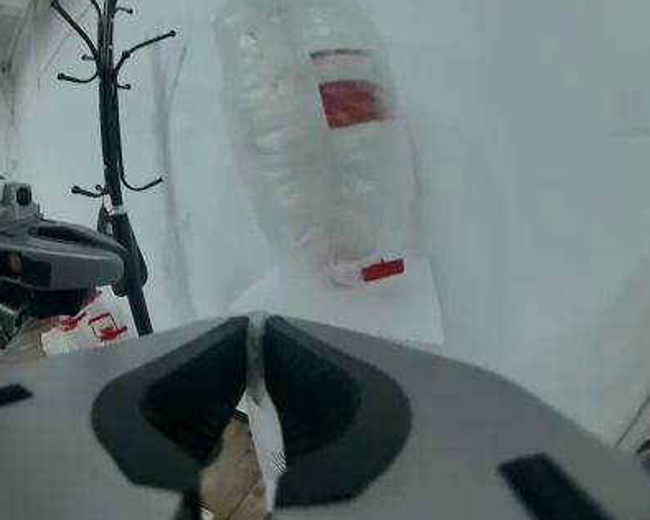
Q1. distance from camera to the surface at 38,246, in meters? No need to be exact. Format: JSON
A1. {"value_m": 0.10}

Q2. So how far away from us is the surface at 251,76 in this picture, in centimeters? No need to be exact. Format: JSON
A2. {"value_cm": 25}

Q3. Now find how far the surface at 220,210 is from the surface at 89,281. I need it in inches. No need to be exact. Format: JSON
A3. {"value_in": 22}

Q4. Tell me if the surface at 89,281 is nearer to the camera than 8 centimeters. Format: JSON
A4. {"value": false}

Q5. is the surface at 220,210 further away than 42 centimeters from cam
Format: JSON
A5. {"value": true}

